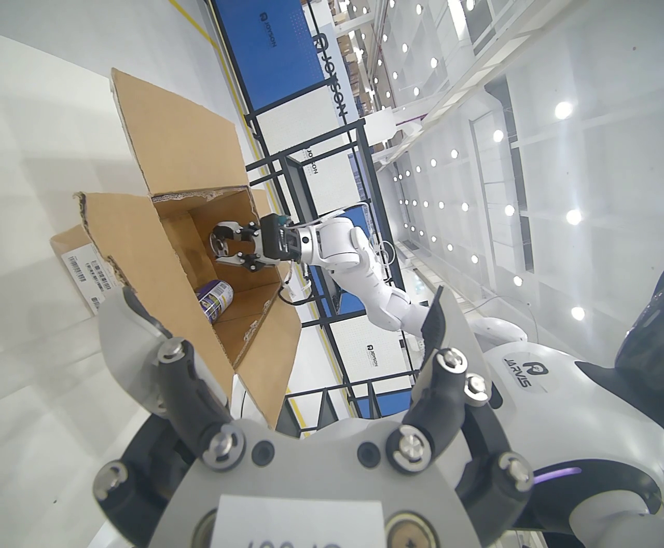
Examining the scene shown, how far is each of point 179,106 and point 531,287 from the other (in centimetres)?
583.2

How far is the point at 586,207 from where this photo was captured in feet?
10.87

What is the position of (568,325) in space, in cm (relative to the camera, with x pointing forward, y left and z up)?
(397.6, -429.8, -80.3)

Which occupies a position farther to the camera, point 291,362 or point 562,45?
point 562,45

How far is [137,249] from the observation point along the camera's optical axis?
192 mm

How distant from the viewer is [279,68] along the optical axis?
2.73 meters

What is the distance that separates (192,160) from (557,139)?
516.0cm

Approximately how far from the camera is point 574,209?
3.48 metres

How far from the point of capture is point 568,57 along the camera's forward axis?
2825 mm

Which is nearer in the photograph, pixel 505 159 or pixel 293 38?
pixel 293 38

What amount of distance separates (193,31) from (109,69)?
1600mm

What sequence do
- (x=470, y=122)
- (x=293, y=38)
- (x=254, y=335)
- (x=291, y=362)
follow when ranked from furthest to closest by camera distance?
(x=470, y=122), (x=293, y=38), (x=291, y=362), (x=254, y=335)

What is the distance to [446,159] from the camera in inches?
203.03

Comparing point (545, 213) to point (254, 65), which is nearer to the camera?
point (254, 65)

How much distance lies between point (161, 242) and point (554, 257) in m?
5.57

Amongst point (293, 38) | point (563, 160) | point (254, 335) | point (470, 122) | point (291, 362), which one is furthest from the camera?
point (470, 122)

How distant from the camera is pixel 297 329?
1.940 ft

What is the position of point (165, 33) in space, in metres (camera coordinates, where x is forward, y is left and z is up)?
(1.740, 1.167, 1.886)

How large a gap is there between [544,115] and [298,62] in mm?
3699

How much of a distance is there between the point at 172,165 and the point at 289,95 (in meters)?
3.22

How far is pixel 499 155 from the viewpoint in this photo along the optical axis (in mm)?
4178

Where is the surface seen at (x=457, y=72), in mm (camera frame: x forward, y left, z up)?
(3856, -2306, 3385)

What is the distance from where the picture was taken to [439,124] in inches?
196.51
